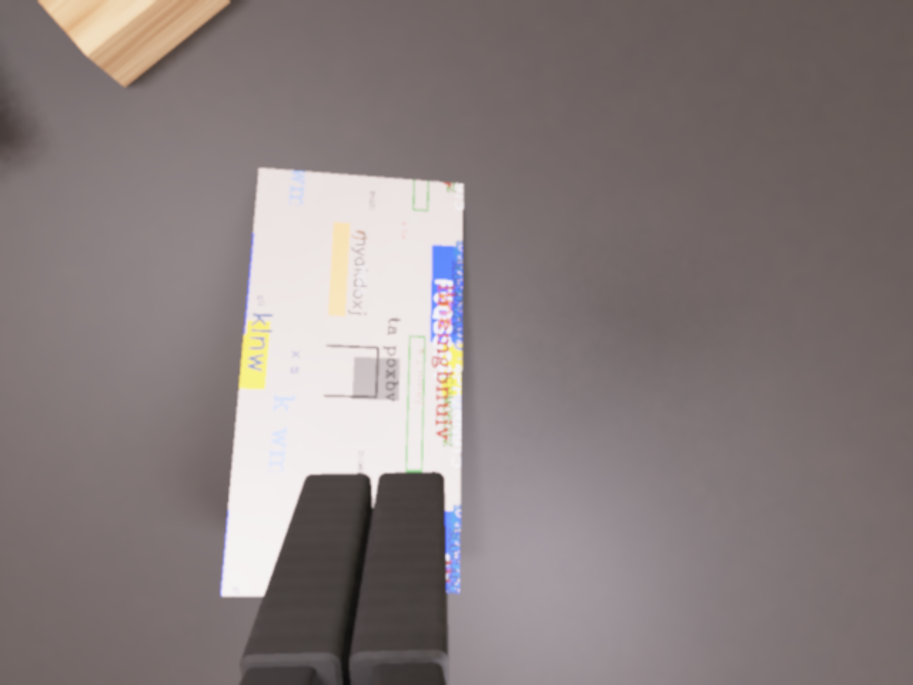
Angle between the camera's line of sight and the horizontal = 81°
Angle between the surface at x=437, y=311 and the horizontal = 17°
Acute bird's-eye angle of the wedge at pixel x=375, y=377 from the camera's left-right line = 87°
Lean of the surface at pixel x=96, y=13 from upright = 90°
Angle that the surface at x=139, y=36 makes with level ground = 90°
